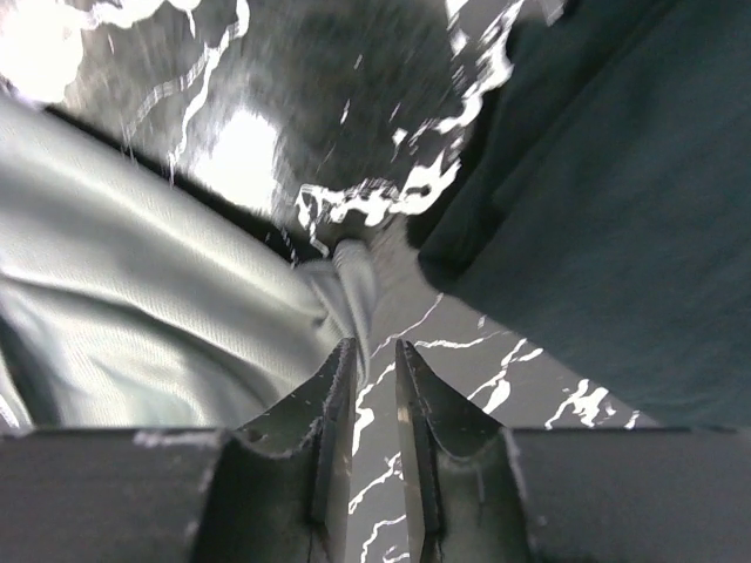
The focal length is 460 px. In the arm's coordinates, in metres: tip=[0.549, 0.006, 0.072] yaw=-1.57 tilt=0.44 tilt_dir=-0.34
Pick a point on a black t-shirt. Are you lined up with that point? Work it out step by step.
Black t-shirt: at (595, 231)
Spot straight below the gripper: (359, 290)
Gap right in the picture: about 0.083 m
Gap up in the picture: about 0.028 m
Picture right, in the arm's axes = (cos(yaw), sin(yaw)) = (cos(-1.57), sin(-1.57)) = (0.001, -1.000)
Picture up, in the arm's axes = (-sin(yaw), cos(yaw)) = (1.000, 0.001)
Move = gap right * picture right + gap up * picture up = 0.083 * (0.001, -1.000) + 0.028 * (1.000, 0.001) = (0.028, -0.083) m
Goal = tip + move = (0.549, 0.006) + (0.028, -0.083) = (0.577, -0.077) m
Length of the move = sqrt(0.028^2 + (-0.083)^2) = 0.088 m
Lined up (within 0.02 m)? 0.088 >= 0.02, so no
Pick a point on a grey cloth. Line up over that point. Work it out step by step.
Grey cloth: at (147, 316)
Spot straight below the gripper: (359, 290)
Gap right in the picture: about -0.084 m
Gap up in the picture: about -0.007 m
Picture right, in the arm's axes = (cos(yaw), sin(yaw)) = (cos(-1.57), sin(-1.57)) = (0.001, -1.000)
Picture up, in the arm's axes = (-sin(yaw), cos(yaw)) = (1.000, 0.001)
Move = gap right * picture right + gap up * picture up = -0.084 * (0.001, -1.000) + (-0.007) * (1.000, 0.001) = (-0.007, 0.084) m
Goal = tip + move = (0.549, 0.006) + (-0.007, 0.084) = (0.542, 0.090) m
Length of the move = sqrt((-0.007)^2 + 0.084^2) = 0.084 m
Already lined up (within 0.02 m)? 0.084 >= 0.02, so no
